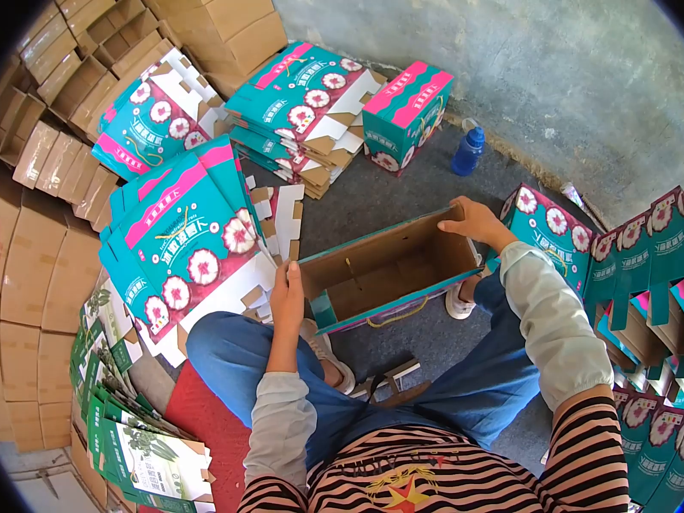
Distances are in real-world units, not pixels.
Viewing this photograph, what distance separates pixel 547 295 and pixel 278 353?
39.2cm

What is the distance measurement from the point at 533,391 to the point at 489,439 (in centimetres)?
12.9

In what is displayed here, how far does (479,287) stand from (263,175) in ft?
2.543

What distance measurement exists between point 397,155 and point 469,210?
0.398 meters

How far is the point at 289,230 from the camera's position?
81.9cm

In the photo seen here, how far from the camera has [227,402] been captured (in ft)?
1.143

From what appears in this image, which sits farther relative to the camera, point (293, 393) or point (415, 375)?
point (415, 375)

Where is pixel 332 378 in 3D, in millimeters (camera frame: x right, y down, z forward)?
(-26, 296, 592)

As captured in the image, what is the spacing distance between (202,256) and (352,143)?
22.65 inches

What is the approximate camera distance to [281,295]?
41.7 centimetres

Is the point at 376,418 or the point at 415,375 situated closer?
the point at 376,418

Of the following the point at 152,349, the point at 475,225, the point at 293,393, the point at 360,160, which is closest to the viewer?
the point at 293,393

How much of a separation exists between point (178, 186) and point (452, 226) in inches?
26.22

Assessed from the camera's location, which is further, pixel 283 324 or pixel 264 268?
pixel 264 268

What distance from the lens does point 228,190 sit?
62.6 centimetres

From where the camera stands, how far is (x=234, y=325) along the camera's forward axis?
0.388 meters

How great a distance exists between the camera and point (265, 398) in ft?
1.076

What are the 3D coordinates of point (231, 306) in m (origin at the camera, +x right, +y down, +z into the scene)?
(-0.289, 0.129, 0.637)

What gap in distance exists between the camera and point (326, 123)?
2.595 ft

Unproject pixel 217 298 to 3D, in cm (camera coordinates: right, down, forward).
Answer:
(-32.6, 10.7, 62.7)

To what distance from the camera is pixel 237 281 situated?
25.18 inches

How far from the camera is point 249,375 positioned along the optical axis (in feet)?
1.160

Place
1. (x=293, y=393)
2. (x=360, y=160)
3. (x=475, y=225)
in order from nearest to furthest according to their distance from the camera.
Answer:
(x=293, y=393)
(x=475, y=225)
(x=360, y=160)
